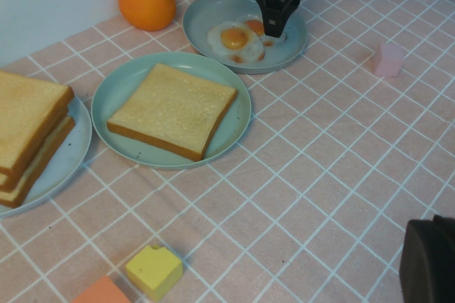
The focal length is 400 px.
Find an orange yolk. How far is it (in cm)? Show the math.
Location: (232, 35)
Edge pixels: (220, 38), (247, 38)
Apparent size = 247 - 220 = 27 px
Actual size ≈ 3.9 cm
Depth = focal length * actual size / apparent size = 400 * 3.9 / 27 = 57.8 cm
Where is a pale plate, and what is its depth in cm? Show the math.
Location: (68, 158)
Edge pixels: (13, 215), (89, 115)
Apparent size = sqrt((89 - 13)^2 + (215 - 115)^2) = 126 px
Actual size ≈ 13.3 cm
Depth = focal length * actual size / apparent size = 400 * 13.3 / 126 = 42.2 cm
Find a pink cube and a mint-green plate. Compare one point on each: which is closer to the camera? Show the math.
Pink cube: pixel (387, 59), depth ≈ 57.6 cm
Mint-green plate: pixel (119, 85), depth ≈ 51.3 cm
Comparison: 51.3 < 57.6
Closer to the camera: mint-green plate
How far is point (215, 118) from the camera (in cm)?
48.4
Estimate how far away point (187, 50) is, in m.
0.58
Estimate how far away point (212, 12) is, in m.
0.63
